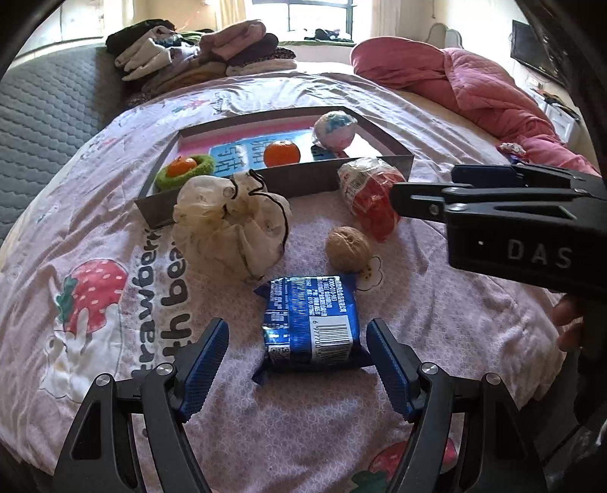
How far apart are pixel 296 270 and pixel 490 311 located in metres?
0.163

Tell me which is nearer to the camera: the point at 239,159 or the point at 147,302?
the point at 147,302

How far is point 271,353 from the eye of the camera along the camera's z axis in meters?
0.114

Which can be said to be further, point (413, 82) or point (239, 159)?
point (413, 82)

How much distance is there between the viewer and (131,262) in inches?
6.85

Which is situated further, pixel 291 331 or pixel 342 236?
pixel 342 236

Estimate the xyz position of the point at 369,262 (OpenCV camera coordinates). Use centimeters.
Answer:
(5.3, 0.2, 17.4)

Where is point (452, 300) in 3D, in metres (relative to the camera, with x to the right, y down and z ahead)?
(0.117, 0.031, 0.151)

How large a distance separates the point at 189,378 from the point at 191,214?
0.116m

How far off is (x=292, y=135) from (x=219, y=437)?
375mm

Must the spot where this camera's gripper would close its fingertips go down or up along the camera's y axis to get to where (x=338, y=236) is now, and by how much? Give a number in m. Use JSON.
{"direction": "up", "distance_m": 0.051}

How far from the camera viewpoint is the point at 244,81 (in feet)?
2.147

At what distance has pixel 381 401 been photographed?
0.358 feet

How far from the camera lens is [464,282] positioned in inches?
6.25

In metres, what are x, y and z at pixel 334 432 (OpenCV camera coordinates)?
(0.019, 0.093, 0.100)

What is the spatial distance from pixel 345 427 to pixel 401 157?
9.80 inches

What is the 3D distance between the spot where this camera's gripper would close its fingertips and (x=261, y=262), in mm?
50

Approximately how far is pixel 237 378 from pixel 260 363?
0.022 m

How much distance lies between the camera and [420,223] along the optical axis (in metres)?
0.199

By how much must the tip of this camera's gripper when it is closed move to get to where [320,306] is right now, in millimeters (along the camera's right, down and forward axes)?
(12, -8, 2)

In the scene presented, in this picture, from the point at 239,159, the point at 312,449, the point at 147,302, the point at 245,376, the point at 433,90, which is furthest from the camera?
the point at 433,90

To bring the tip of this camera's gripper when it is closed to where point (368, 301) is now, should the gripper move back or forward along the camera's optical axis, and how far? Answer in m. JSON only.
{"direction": "forward", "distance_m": 0.025}

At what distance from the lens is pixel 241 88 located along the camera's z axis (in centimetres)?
58.1

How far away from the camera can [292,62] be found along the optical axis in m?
0.963

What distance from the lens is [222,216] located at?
15.9 cm

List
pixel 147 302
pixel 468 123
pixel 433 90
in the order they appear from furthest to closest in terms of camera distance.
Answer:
pixel 433 90, pixel 468 123, pixel 147 302

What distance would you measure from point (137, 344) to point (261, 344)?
9.5 cm
